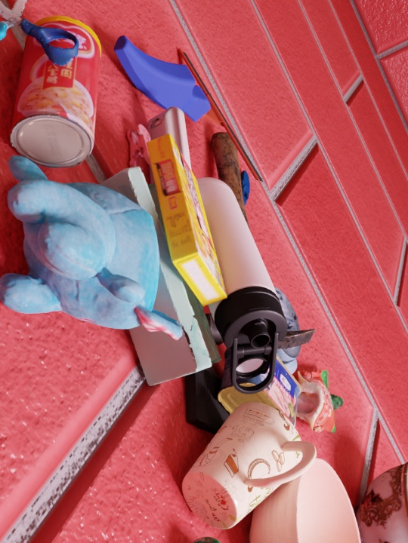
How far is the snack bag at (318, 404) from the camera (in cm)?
92.1
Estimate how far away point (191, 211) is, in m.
0.619
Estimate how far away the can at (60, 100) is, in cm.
59.1
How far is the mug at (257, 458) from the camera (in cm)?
61.4
